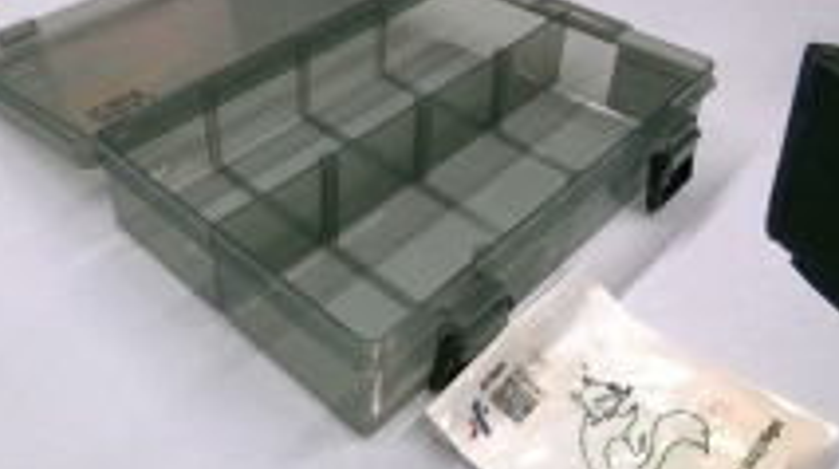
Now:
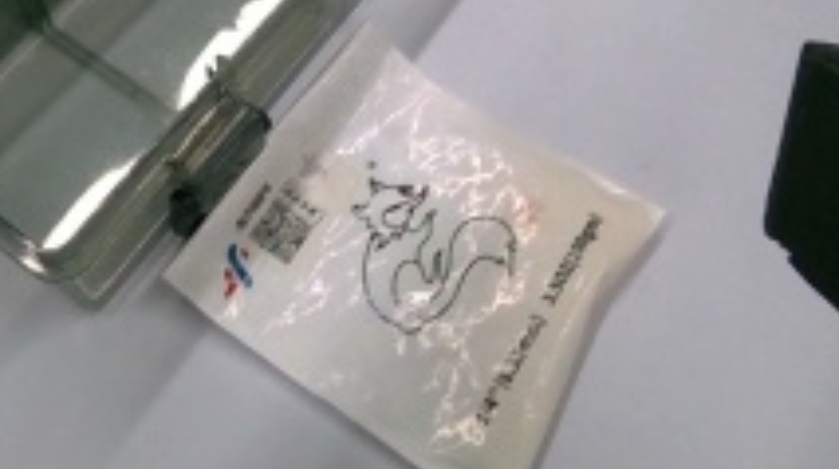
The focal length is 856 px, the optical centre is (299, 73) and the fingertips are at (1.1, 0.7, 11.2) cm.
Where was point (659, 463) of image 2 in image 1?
out of view
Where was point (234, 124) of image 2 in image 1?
[487, 300]
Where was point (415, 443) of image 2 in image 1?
out of view
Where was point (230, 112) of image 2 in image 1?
[486, 290]
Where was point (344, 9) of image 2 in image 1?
[557, 260]
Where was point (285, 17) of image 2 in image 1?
[526, 232]
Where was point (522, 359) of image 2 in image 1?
out of view
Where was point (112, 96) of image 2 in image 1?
[380, 295]
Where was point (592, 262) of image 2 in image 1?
[777, 453]
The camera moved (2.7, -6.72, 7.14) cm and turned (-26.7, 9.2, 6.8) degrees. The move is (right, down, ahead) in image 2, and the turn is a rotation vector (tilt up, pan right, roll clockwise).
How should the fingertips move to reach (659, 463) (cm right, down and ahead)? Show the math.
In image 1: out of view, so can't triangulate
Estimated depth: about 16.9 cm
Right of the camera = (x - centre x) * depth / focal length = (659 - 299) * 16.9 / 856 = 7.1 cm
Down from the camera = (y - centre y) * depth / focal length = (463 - 73) * 16.9 / 856 = 7.7 cm
From the fingertips = (right, down, depth) - fingertips = (7.1, 7.7, 16.9) - (1.1, 0.7, 11.2) = (6.0, 7.0, 5.7) cm
Between the fingers? no
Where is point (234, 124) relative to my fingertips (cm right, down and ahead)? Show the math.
In image 1: (487, 300)
Lens distortion: small
With the camera's turn undone = (487, 300) rotated by (26.7, -9.2, -6.8) degrees = (345, -122)
Disparity in y = -122 - 124 = -246 px
Pixels from centre = -122 - 73 = -195 px
Depth = (focal length * move down - pixels from centre * move ahead) / disparity = (856 * (-6.72) - (-195) * 7.14) / (-246) = (-5752.32 - (-1392.3)) / (-246) = -4360.02 / (-246) = 17.7 cm
Right of the camera = (x - centre x) * depth / focal length = (234 - 299) * 17.7 / 856 = -1.3 cm
Down from the camera = (y - centre y) * depth / focal length = (124 - 73) * 17.7 / 856 = 1.1 cm
From the fingertips = (right, down, depth) - fingertips = (-1.3, 1.1, 17.7) - (1.1, 0.7, 11.2) = (-2.4, 0.4, 6.5) cm
Between the fingers? no
